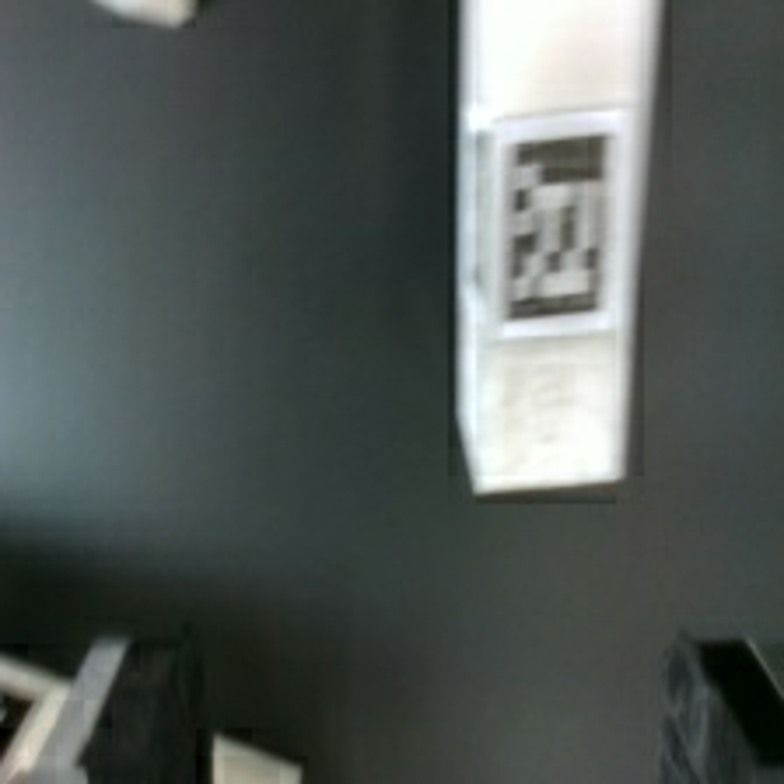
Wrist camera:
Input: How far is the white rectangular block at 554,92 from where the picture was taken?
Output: 105 millimeters
